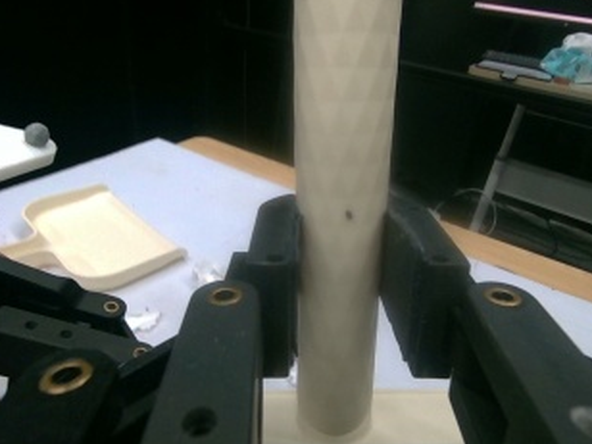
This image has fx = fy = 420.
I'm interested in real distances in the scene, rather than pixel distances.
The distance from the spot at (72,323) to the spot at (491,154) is 1.75 m.
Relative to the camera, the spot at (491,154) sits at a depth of 1.63 m.
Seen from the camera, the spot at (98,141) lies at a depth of 1.30 m.
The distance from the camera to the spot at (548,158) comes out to 1.52 m.
